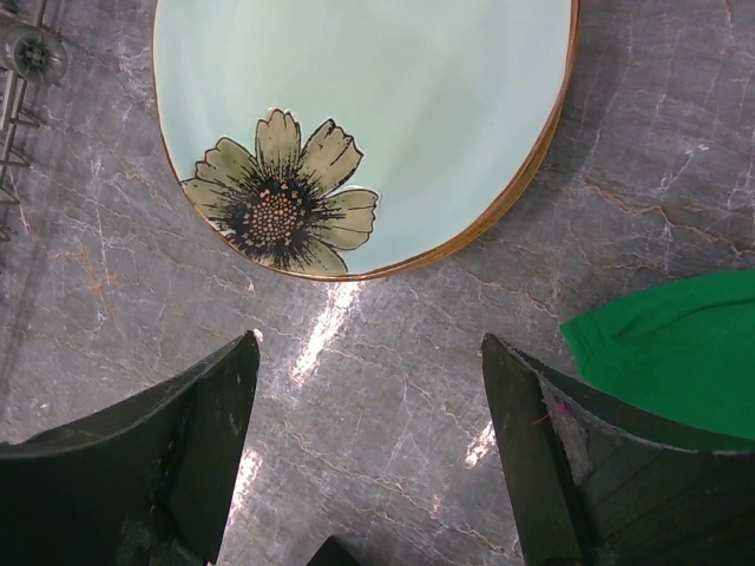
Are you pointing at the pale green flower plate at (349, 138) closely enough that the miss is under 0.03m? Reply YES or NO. YES
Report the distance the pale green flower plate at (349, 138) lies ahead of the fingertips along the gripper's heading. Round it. Approximately 0.11m
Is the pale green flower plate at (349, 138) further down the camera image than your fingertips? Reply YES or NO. NO
